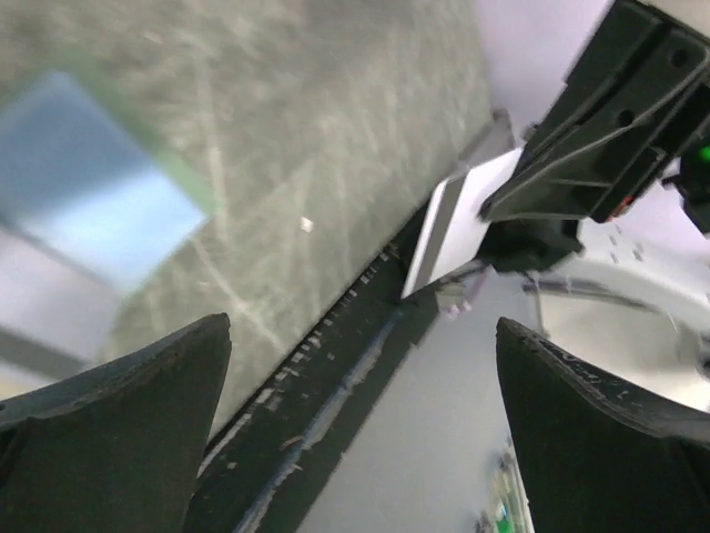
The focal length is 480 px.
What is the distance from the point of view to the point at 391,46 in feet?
1.519

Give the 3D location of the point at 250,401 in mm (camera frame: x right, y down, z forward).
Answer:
(-73, 95, 340)

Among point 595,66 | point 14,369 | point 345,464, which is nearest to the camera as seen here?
point 14,369

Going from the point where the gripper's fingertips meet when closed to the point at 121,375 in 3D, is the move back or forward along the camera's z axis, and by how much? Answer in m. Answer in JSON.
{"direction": "back", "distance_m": 0.052}

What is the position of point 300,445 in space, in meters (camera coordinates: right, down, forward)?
(-0.043, 0.142, 0.380)

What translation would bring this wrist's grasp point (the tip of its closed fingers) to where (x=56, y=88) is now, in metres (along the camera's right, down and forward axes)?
(-0.121, -0.090, 0.048)

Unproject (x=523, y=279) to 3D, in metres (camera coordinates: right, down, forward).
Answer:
(0.305, 0.023, 0.852)

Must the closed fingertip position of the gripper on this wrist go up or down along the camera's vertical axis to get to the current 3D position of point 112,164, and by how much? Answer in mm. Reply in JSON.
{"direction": "up", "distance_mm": 64}

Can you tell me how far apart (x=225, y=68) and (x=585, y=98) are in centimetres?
21.5

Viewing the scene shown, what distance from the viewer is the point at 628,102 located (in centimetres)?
22.2

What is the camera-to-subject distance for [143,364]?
0.339 ft

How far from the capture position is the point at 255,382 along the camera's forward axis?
1.124 feet

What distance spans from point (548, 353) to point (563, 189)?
17.8cm

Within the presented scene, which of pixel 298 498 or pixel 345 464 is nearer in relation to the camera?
pixel 298 498

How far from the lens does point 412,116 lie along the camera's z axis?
50.2 cm

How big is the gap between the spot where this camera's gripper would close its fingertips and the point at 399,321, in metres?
0.352

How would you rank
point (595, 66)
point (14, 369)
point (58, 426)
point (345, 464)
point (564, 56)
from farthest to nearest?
point (564, 56)
point (345, 464)
point (595, 66)
point (14, 369)
point (58, 426)

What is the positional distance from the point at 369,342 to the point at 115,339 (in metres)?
0.243

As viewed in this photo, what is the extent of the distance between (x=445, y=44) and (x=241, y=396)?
0.455 metres

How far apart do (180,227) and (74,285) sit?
0.055 metres

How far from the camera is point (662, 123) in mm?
227

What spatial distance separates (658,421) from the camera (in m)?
0.069

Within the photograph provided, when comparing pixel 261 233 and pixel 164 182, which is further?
pixel 261 233

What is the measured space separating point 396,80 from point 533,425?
427 mm

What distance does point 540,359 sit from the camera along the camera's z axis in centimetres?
10.5

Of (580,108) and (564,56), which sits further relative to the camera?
(564,56)

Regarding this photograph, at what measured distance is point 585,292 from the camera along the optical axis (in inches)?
31.68
